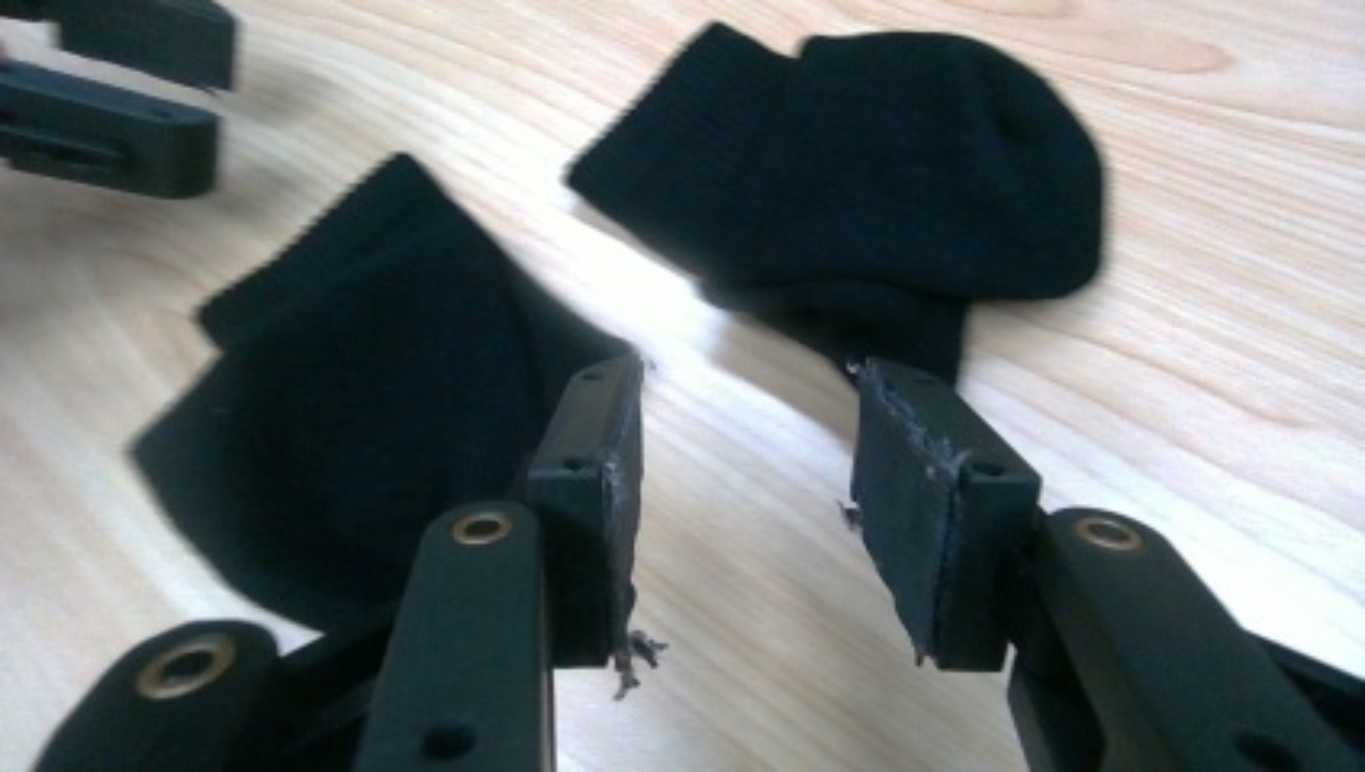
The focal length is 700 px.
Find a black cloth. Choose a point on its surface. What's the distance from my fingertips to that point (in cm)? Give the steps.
Where the fingertips would meet: at (736, 426), depth ≈ 11.2 cm
Black cloth: at (368, 410), depth ≈ 17.4 cm
Forward = object depth − fingertip depth = 17.4 − 11.2 = 6.2 cm
Right of the fingertips ≈ -8.7 cm
Down from the fingertips ≈ 0.0 cm
Straight-line distance = √(forward² + right² + down²) = √(6.2² + (-8.7)² + 0.0²) = 10.7 cm
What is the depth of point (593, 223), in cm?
19.4
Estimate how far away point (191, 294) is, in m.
0.202
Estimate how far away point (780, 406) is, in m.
0.164
